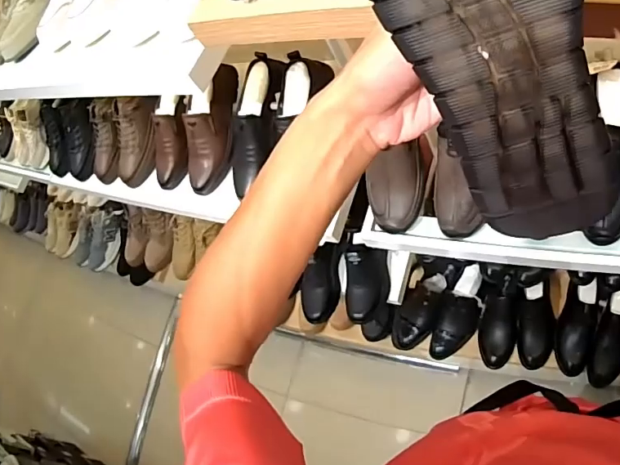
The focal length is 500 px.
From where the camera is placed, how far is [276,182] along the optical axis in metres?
0.314

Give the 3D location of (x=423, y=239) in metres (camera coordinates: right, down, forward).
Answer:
(0.177, 0.012, 0.775)

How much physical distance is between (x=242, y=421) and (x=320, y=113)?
19.7 cm

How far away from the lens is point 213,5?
43.1 centimetres

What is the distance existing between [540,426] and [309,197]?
0.293 meters

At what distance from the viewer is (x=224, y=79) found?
39.56 inches

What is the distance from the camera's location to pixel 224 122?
100.5 centimetres

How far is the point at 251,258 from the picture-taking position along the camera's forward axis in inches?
13.02

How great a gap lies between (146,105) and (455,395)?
1308 millimetres

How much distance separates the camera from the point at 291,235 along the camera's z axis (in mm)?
324

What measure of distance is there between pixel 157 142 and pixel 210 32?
695 mm

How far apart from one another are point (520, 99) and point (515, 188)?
0.171 feet

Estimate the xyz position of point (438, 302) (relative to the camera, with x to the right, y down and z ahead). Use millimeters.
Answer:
(323, 184, 1256)

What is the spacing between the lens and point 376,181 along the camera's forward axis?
0.786 m

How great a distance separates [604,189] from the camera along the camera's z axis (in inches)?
9.16

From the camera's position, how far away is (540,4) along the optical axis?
17.6 centimetres

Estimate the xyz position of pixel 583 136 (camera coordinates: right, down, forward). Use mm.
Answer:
(130, -44, 211)

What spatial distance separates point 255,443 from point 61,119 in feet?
3.870
